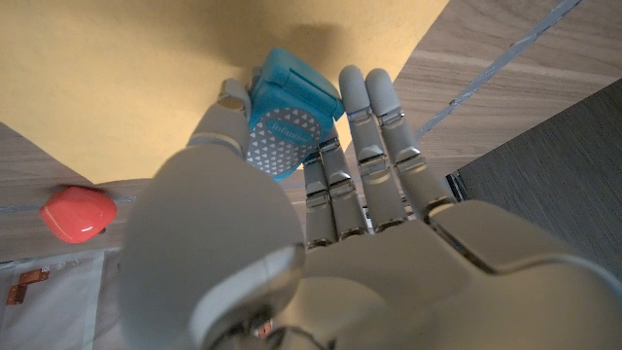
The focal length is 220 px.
**Say whether the spot at x=219, y=68 sits closer to the lens than the spot at x=56, y=142 does.**
yes

**Of the spot at x=60, y=290 and the spot at x=299, y=176, which is a longer way from the camera?**
the spot at x=60, y=290

**Range to the spot at x=99, y=74?**
~14.4 centimetres

**Can you tell if the spot at x=192, y=76 is more than 8.4 centimetres away from the camera?**
yes

